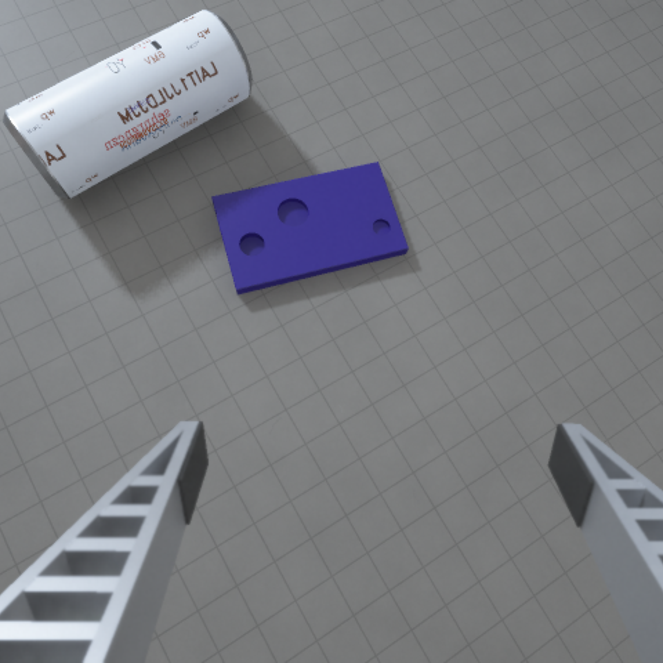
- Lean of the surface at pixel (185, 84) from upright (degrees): 44°
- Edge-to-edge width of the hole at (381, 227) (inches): 0.4 in
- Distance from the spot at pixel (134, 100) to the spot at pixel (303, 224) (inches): 4.5 in
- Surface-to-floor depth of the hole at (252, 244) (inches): 0.2 in
